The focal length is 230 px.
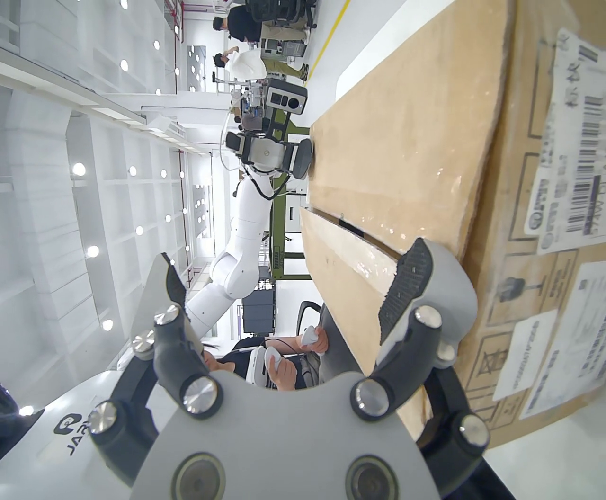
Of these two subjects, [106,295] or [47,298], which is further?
[106,295]

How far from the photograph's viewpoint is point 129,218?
16.838ft

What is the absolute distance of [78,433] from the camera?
25.3 centimetres

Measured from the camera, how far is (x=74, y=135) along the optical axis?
4034 millimetres

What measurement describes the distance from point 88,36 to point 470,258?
6316mm

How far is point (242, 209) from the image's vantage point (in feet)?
1.680

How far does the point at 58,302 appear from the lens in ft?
12.427

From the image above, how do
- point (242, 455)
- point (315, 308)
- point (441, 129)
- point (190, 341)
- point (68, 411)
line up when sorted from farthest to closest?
point (315, 308) > point (68, 411) > point (441, 129) > point (190, 341) > point (242, 455)

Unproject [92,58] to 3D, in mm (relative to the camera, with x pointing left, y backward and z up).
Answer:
(3712, -3743, 3376)

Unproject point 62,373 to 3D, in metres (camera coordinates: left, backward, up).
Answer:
(3.996, -3.532, -2.321)

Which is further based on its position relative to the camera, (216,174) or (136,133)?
(216,174)

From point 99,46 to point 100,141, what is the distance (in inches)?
68.65

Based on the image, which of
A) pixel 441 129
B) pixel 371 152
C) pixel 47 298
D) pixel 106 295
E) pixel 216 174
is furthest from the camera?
pixel 216 174

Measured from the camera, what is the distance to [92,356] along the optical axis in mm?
4096

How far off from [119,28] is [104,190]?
11.014 ft

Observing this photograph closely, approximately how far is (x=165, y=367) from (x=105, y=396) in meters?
0.401

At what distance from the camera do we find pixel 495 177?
76 mm

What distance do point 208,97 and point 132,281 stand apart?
460.8cm

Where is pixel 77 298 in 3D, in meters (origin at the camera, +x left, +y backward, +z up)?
(4.206, -4.154, -1.140)

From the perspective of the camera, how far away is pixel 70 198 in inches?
158.52

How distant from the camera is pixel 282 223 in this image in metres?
0.967

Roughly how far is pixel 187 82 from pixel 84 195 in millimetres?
4096

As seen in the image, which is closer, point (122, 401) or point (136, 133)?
point (122, 401)
